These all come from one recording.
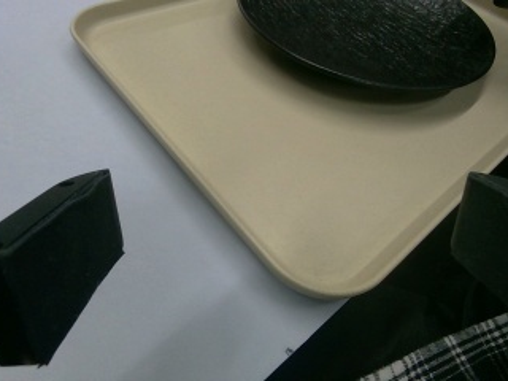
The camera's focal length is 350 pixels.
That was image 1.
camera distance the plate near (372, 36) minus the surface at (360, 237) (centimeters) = 10
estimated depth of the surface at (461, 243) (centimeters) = 9
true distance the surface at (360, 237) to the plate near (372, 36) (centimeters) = 18
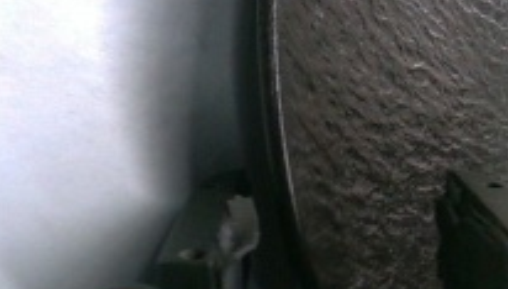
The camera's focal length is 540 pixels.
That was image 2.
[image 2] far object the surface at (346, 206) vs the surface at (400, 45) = surface at (400, 45)
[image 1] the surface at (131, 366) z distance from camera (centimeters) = 14
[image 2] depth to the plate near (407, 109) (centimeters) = 16
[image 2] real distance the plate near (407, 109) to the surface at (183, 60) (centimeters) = 8
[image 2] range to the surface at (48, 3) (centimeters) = 9
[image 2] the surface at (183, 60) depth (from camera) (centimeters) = 11
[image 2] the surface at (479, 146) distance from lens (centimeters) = 20
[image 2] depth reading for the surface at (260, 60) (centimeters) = 8
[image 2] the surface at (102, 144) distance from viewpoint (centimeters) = 9
